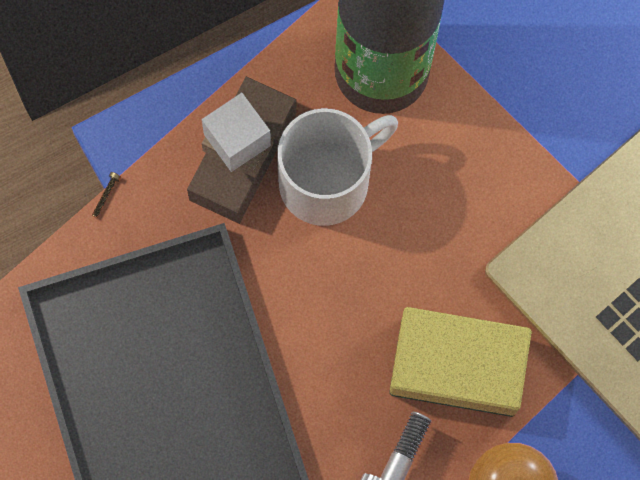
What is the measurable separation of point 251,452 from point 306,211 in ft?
0.711

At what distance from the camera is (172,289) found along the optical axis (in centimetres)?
161.6

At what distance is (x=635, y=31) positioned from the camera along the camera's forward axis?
1689mm

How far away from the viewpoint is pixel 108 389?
5.224ft

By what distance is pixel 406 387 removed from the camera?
155.8 centimetres

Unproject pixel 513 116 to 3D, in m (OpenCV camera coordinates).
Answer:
(0.178, -0.113, 1.666)

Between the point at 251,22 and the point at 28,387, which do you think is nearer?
the point at 28,387

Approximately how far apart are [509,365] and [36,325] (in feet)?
1.357

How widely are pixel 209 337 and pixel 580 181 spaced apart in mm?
363

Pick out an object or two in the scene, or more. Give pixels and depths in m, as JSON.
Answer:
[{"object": "bolt", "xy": [106, 193], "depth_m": 1.633}]

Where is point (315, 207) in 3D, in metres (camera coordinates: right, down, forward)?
(-0.004, -0.028, 1.581)

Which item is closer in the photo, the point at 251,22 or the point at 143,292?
the point at 143,292

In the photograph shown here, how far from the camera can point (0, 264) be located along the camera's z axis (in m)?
2.273

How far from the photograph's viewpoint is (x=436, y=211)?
1641 mm

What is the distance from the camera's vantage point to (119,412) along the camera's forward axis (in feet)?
5.208

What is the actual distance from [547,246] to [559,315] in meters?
0.064

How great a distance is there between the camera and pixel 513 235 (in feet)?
5.368
